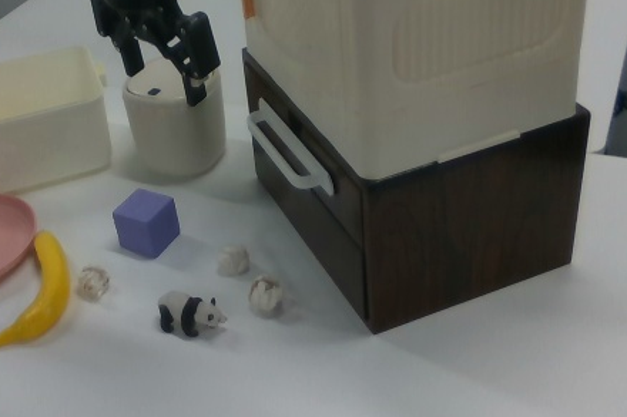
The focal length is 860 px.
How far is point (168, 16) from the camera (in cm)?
79.4
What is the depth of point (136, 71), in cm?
91.0
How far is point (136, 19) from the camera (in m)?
0.83
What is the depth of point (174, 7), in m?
0.80
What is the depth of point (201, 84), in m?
0.84
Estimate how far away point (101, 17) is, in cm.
87.0
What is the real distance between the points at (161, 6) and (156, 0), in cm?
0.9
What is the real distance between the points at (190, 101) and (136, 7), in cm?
11.7
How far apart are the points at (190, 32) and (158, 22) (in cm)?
4.1
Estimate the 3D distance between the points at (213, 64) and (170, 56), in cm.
4.1
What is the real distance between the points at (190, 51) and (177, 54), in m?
0.03
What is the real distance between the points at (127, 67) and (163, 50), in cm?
9.2
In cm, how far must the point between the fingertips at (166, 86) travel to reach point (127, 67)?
4.7
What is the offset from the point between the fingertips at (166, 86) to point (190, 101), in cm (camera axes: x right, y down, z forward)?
2.6, 1.8, -3.7
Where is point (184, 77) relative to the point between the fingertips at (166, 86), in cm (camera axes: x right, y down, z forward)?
2.0, -0.4, -5.5
